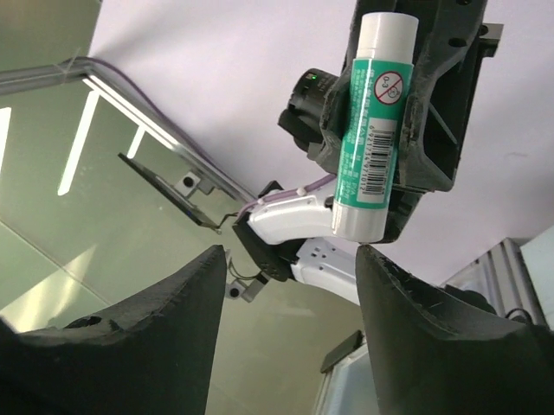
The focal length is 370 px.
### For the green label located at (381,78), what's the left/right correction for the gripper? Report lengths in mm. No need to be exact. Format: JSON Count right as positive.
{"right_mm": 28}

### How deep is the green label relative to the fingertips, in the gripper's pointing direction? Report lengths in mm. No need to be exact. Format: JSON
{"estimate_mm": 22}

